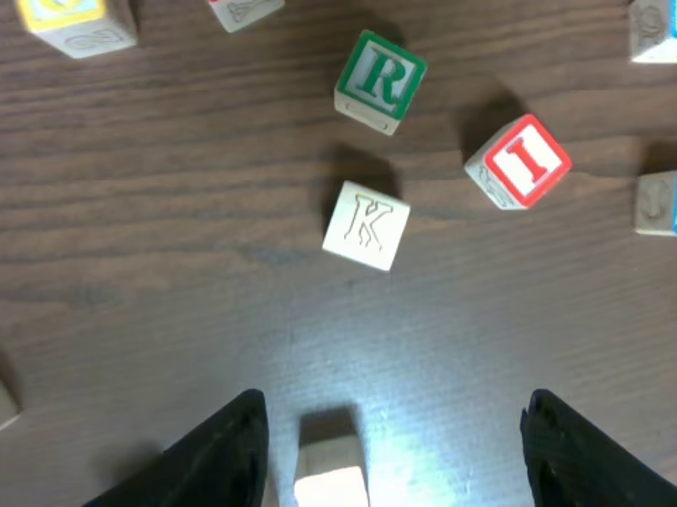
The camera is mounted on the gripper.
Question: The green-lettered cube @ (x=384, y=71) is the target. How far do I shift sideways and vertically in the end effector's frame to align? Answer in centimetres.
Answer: Left: 0.3cm, then up: 5.7cm.

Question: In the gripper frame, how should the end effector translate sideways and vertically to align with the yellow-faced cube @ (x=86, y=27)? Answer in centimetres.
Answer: Left: 11.8cm, then up: 7.4cm.

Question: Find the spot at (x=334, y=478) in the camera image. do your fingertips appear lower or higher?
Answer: Higher.

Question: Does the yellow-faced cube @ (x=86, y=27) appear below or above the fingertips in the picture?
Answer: Above.

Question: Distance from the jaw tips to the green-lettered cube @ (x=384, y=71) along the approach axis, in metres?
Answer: About 0.130m.

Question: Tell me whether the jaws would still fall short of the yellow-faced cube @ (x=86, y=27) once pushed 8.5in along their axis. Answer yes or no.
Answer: No.

